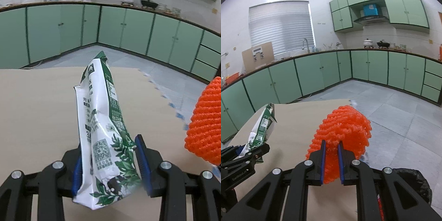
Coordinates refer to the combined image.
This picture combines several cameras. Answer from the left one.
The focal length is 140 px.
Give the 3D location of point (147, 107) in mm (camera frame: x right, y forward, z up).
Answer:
(81, 305, 7)

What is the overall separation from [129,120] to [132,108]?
0.037 m

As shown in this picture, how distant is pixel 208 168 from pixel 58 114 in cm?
29.5

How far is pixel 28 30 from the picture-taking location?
1.177 meters

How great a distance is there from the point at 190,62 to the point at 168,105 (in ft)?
6.052

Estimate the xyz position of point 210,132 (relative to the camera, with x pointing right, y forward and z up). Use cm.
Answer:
(10.3, 12.1, -2.4)

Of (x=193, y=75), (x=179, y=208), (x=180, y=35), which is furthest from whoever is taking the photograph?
(x=193, y=75)

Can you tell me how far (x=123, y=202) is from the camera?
0.157m

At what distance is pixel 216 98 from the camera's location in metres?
0.127

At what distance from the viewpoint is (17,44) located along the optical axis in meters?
1.151

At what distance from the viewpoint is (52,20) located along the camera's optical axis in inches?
53.43

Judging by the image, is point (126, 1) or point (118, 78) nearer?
point (118, 78)

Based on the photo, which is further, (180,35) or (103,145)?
(180,35)

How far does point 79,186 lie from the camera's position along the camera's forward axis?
0.215 feet

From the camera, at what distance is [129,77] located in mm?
400

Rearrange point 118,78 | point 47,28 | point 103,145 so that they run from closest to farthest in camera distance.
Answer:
point 103,145 < point 118,78 < point 47,28

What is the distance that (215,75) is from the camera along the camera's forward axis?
5.186 ft

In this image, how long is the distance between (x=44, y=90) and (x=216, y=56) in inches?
81.95

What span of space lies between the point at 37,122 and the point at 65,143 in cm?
7.2

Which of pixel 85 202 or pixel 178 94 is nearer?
pixel 85 202

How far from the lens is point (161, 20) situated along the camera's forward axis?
1619 millimetres

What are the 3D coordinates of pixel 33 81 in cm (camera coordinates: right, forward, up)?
(-20.6, 33.8, 7.6)

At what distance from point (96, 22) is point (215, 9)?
6.826 feet
